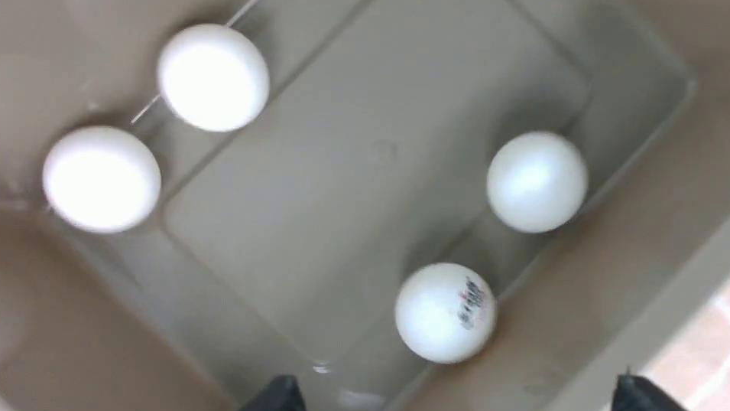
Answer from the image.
Compute the depth of the plain ball at 536,182 in camera coordinates. (in meters) Reply in plain English.
0.265 m, roughly.
Check whether the width of the plain ball at 536,182 is under 0.1 m.
yes
how wide the printed ball at 446,313 is, in meters? Reply in plain English.
Approximately 0.040 m.
